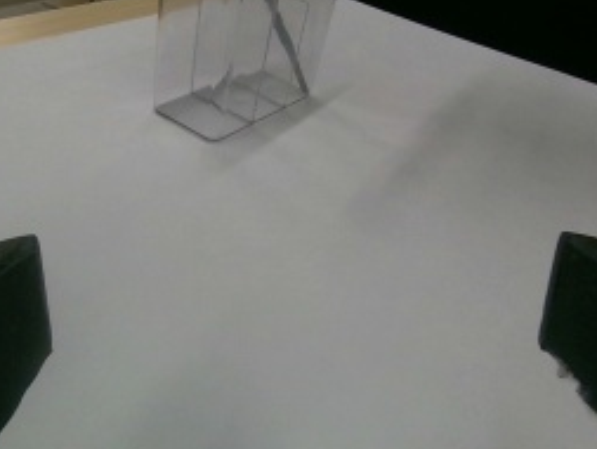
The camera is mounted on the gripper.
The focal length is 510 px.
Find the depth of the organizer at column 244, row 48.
About 30.6 cm.
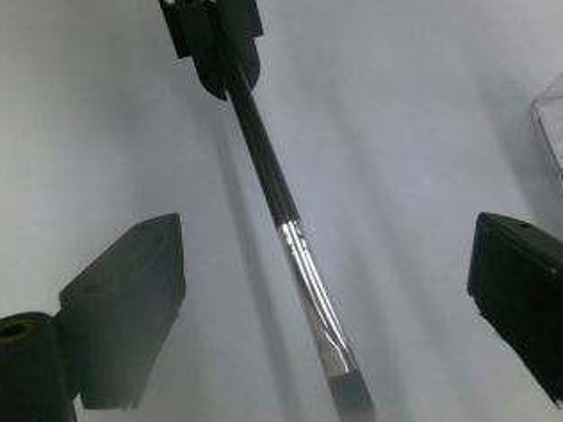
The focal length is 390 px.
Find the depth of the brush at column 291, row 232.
About 10.6 cm.
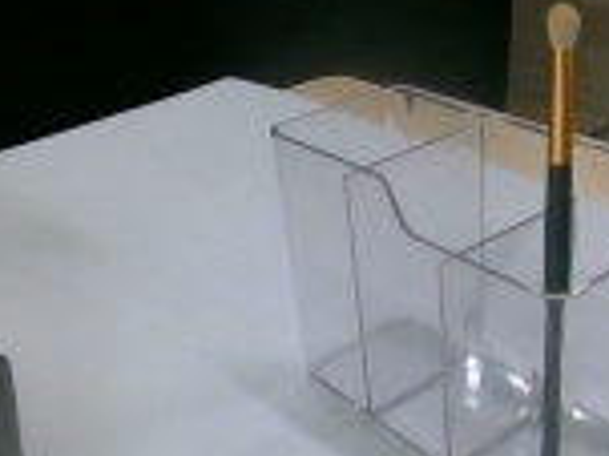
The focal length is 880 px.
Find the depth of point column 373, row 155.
About 32.3 cm.
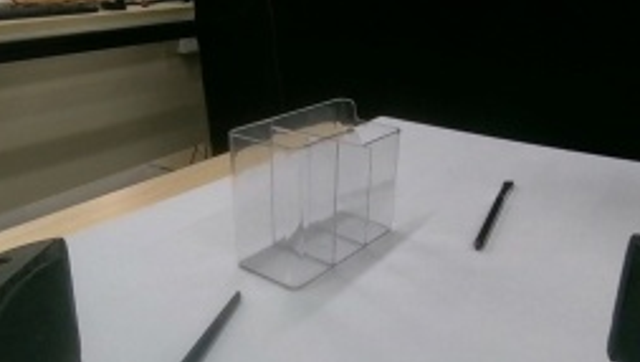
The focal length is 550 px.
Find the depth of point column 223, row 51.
About 147.4 cm.
